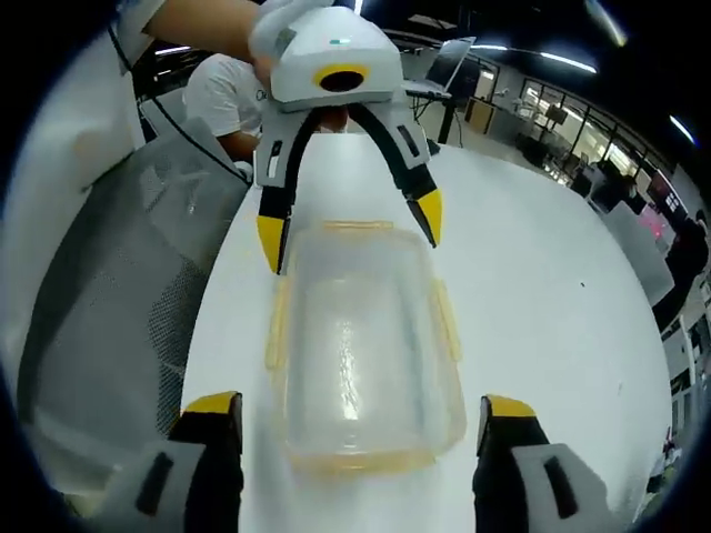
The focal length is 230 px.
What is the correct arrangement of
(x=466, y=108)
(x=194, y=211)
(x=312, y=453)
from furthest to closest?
(x=466, y=108) > (x=194, y=211) > (x=312, y=453)

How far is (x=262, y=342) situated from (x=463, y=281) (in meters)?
0.232

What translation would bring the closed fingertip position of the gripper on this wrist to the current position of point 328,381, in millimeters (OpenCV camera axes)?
(-35, 27, 54)

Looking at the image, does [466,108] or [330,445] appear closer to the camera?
[330,445]

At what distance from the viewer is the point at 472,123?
356.3 cm

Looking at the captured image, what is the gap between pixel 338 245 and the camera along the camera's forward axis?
234 millimetres

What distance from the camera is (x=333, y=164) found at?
1.336 ft

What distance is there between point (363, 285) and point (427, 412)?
134mm

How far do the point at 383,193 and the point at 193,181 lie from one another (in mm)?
296

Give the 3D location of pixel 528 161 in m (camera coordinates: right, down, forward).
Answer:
(3.331, -2.351, 3.170)

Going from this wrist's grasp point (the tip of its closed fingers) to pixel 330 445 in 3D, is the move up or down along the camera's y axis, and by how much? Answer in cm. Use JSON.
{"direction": "down", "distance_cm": 7.1}

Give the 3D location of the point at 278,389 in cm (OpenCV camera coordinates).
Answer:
(-6.6, 9.0, 17.5)

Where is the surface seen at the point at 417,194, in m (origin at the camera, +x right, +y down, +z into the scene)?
(0.045, -0.065, 0.161)

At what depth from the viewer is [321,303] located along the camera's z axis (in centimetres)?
22.3

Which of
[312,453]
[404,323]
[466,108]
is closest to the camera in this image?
[312,453]

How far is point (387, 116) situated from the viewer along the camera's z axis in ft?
0.437

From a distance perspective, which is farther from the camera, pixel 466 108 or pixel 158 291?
pixel 466 108

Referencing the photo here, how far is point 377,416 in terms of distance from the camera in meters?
0.165

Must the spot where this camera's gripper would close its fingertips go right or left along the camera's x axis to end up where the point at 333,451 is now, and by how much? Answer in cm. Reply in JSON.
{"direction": "left", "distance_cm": 2.9}

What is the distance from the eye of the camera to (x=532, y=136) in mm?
3199

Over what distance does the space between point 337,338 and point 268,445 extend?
11.5 centimetres

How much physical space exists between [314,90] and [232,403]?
0.175 metres

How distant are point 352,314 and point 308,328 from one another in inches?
1.72

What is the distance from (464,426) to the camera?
0.160 m

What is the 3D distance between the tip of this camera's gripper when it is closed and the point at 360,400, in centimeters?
6.1

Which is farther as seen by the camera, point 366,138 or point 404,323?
point 366,138

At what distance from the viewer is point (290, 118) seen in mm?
130
